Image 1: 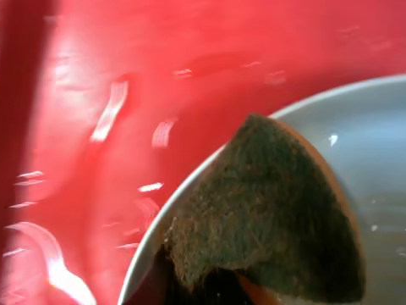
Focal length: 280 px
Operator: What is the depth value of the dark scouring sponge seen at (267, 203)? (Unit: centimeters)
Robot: 8.3
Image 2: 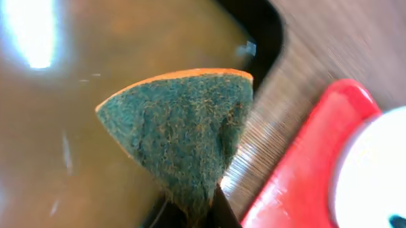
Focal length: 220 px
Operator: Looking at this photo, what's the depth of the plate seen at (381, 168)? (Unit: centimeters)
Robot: 29.5
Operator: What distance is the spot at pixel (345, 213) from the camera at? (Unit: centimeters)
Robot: 27.6
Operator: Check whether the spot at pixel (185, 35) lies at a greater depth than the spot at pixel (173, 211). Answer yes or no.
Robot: yes
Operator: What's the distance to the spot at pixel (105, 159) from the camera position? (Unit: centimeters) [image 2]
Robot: 15.9
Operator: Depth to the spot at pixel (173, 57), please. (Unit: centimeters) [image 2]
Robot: 17.1
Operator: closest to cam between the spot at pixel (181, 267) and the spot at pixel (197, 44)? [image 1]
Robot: spot at pixel (181, 267)
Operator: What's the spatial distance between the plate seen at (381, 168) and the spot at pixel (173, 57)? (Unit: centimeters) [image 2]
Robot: 31.2
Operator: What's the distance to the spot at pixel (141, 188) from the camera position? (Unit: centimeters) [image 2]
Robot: 17.2
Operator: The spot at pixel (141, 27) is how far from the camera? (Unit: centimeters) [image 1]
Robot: 9.9
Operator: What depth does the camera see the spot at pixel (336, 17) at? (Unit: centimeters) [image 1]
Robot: 9.5
